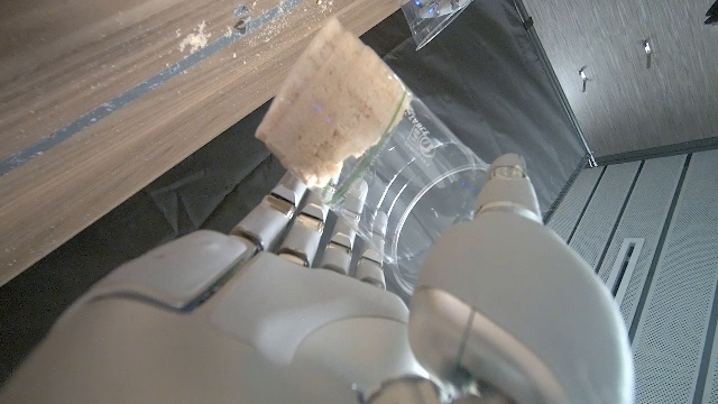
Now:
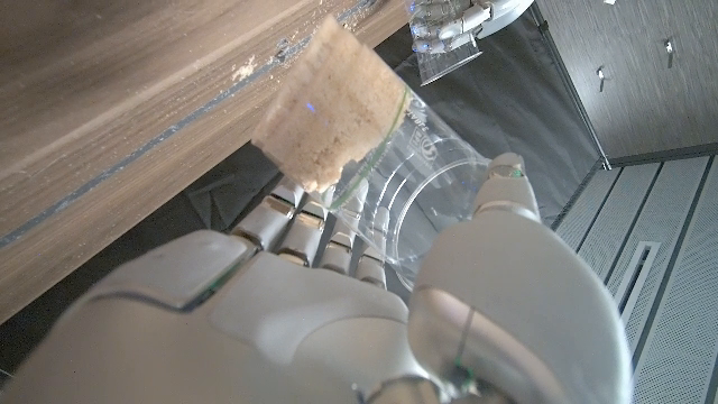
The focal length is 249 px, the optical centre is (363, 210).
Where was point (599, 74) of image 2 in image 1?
[581, 74]
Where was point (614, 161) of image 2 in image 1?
[598, 159]
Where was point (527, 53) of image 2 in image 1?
[513, 49]
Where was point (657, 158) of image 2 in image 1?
[638, 157]
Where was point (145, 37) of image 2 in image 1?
out of view
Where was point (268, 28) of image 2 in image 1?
out of view
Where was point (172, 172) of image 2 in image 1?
[122, 164]
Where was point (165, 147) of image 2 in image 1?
[102, 131]
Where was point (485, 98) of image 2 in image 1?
[472, 93]
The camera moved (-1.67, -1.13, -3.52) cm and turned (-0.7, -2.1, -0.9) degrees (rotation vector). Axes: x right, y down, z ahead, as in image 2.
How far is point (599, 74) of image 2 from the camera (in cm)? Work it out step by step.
Same point in image 1: (581, 74)
Lens distortion: small, but non-square pixels can throw off triangulation
Depth ≈ 167.3 cm
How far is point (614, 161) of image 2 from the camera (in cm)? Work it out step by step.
Same point in image 1: (598, 159)
Lens distortion: small
With the camera's turn undone = (598, 159) rotated by (0.7, 2.1, 0.9) degrees = (617, 158)
Shift in x = 617 - 614 = 3 px, too small to triangulate
Depth ≈ 192.2 cm
